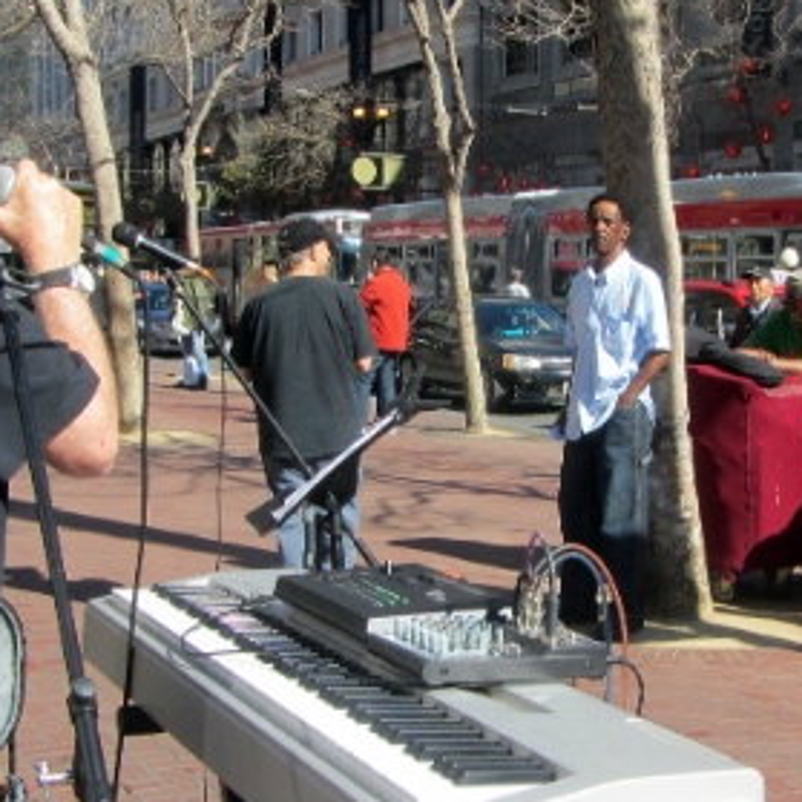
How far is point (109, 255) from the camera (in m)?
2.910
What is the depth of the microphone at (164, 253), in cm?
322.1
